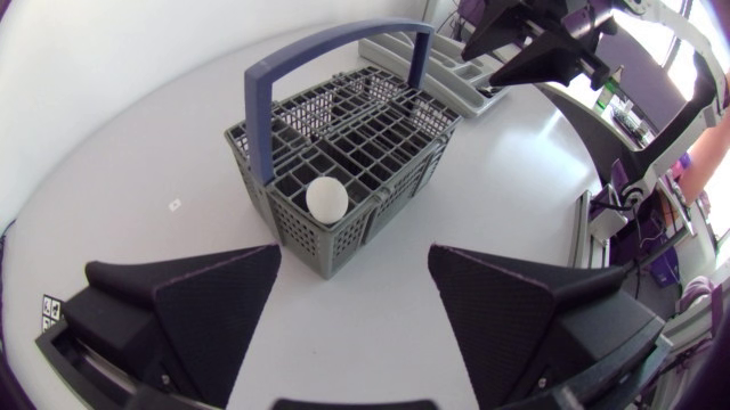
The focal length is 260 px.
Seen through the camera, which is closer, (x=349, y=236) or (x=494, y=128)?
(x=349, y=236)

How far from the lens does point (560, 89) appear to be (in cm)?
79.9

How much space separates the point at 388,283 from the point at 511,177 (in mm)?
301

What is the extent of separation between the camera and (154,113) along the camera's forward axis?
409 mm

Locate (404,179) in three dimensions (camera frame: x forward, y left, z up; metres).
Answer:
(0.239, -0.047, 0.006)

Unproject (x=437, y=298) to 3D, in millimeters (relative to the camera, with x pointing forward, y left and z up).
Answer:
(265, -95, -129)

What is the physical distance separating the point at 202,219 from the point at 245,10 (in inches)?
22.64

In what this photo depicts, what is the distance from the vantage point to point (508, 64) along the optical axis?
6.71 inches

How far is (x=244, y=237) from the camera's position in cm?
28.6

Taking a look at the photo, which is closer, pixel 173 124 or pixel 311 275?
pixel 311 275

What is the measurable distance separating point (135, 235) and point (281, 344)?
0.249 meters

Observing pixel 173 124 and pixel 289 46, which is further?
pixel 173 124

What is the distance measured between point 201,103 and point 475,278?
537 mm

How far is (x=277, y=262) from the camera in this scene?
0.104 meters

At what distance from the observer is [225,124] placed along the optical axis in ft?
1.314

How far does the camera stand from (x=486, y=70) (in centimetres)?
58.9

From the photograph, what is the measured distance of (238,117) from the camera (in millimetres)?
414

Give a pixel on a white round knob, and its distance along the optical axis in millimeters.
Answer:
[327, 199], 169 millimeters
